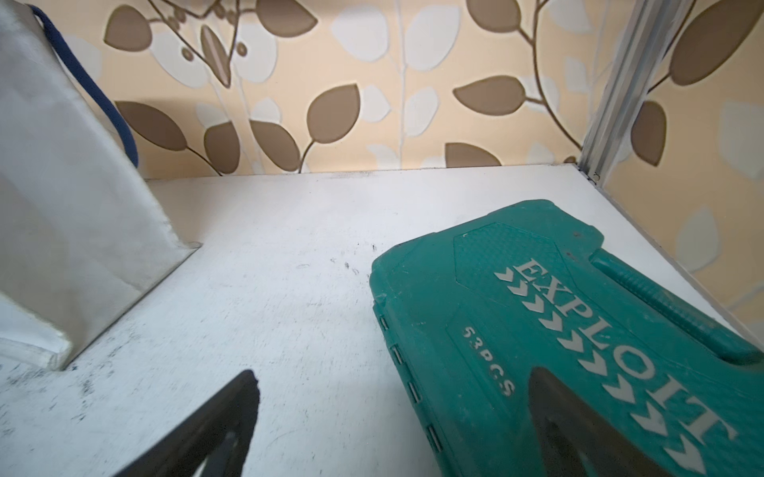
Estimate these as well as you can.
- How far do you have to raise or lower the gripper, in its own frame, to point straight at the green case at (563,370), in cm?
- Shift 3.9 centimeters down.
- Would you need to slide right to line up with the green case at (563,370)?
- yes
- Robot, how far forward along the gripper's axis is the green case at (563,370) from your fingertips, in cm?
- That'd be 3.7 centimeters.
